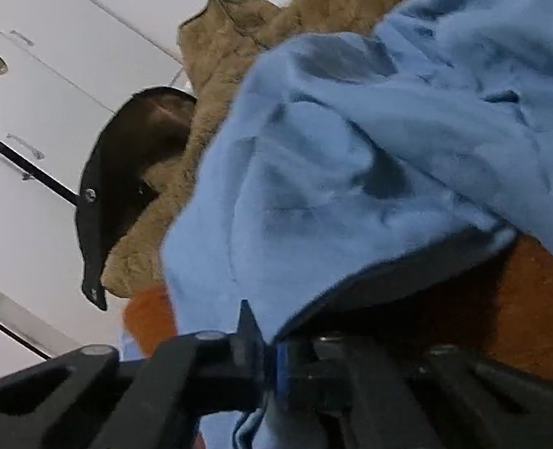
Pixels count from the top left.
For my depth test, please say which of the spot at pixel (469, 203) and the spot at pixel (49, 85) is the farther object.
The spot at pixel (49, 85), I'd say.
Check which of the spot at pixel (49, 187) and the spot at pixel (495, 153) is farther from the camera.
The spot at pixel (49, 187) is further away.
What's the straight distance from the spot at pixel (449, 268) over to the spot at pixel (38, 352)?
Somewhere around 1.84 m.
How far apart are the spot at pixel (49, 187) and the spot at pixel (74, 305) in real space, point to point?
The distance is about 0.39 m.
Which is farther out, the spot at pixel (449, 268) or the spot at pixel (38, 352)?
The more distant is the spot at pixel (38, 352).
